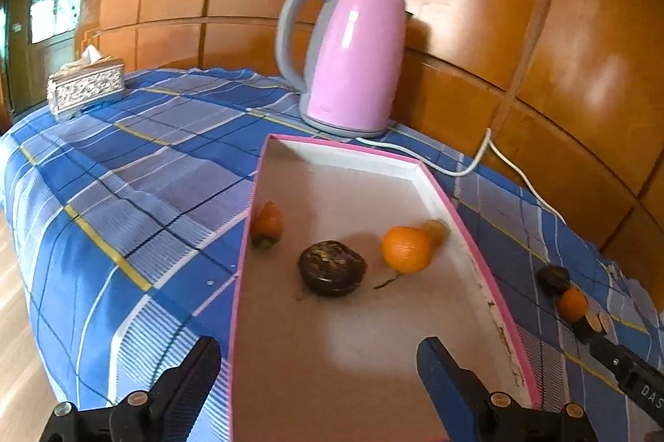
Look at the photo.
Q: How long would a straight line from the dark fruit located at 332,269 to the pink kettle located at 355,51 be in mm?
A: 316 mm
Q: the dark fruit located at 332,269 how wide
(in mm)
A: 43 mm
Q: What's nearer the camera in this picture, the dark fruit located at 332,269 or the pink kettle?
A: the dark fruit
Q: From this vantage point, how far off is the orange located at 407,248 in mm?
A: 201 mm
